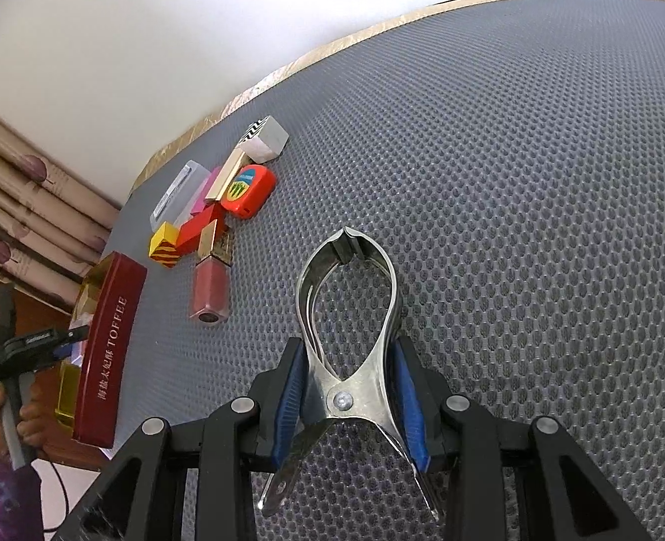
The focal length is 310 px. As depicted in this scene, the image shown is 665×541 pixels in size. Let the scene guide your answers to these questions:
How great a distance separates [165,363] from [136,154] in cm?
68.6

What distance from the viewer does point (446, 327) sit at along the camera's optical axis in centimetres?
12.6

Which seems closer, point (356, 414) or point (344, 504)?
point (356, 414)

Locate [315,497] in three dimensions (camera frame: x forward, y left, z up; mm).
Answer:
(121, 10, -112)

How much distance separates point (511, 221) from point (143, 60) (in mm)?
655

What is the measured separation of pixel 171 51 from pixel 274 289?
0.52 m

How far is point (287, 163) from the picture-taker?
0.25m

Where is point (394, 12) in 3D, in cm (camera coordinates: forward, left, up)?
(31.4, -8.1, 36.9)

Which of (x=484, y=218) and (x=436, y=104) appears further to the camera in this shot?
(x=436, y=104)

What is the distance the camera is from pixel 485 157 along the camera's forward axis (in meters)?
0.15

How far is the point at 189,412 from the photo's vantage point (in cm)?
19.4

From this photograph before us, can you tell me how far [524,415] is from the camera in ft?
0.30

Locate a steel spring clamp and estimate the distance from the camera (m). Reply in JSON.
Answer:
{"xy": [349, 324], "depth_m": 0.148}

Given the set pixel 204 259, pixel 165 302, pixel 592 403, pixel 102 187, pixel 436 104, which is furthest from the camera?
pixel 102 187

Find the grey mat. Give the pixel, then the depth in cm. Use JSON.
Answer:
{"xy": [551, 179], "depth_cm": 12.1}

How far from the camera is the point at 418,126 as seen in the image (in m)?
0.19

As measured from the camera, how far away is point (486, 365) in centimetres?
11.0

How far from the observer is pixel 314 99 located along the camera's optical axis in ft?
0.94

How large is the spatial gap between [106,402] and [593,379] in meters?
0.40
